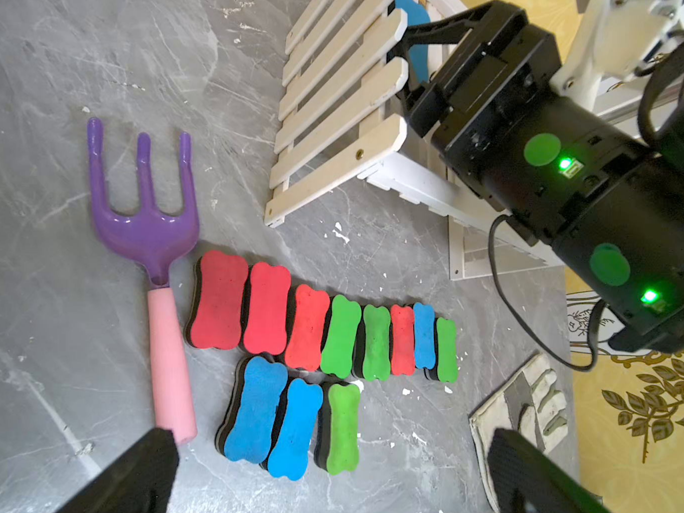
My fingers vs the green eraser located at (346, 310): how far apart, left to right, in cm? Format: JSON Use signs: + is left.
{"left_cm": -2.1}

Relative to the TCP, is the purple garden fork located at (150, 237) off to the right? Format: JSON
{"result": false}

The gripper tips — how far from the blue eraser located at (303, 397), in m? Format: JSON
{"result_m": 0.210}

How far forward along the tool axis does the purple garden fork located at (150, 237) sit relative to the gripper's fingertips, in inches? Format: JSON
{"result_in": 6.7}

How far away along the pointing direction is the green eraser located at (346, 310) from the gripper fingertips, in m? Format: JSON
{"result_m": 0.217}

